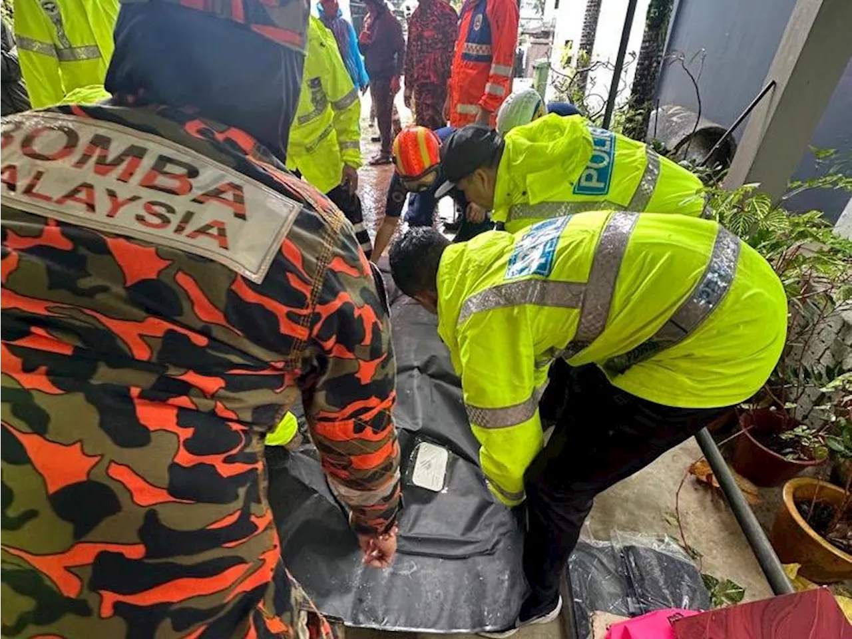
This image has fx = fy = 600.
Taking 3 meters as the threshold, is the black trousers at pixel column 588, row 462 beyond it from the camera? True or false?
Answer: False.
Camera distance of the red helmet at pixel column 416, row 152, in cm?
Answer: 240.4 centimeters.
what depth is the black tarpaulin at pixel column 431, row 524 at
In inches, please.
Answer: 70.3 inches.
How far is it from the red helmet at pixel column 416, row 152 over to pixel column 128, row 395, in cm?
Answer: 184.3 centimeters.
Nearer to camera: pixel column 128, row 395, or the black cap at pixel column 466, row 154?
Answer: Pixel column 128, row 395.
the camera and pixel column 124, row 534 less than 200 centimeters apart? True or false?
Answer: True.
